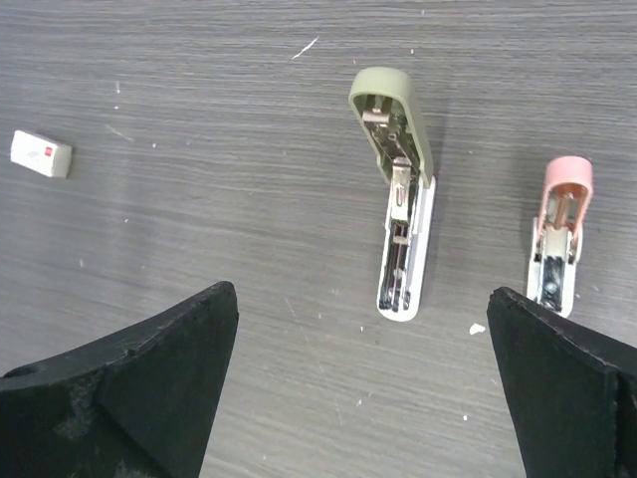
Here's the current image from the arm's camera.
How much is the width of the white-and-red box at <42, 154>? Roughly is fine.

about 3 centimeters

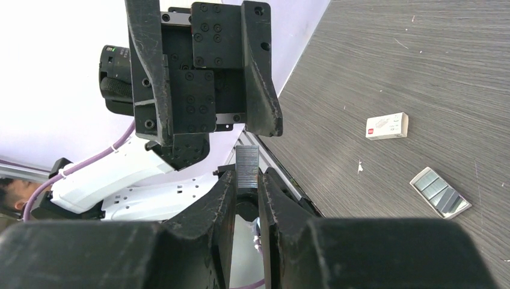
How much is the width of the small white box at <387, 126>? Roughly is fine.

about 3 centimeters

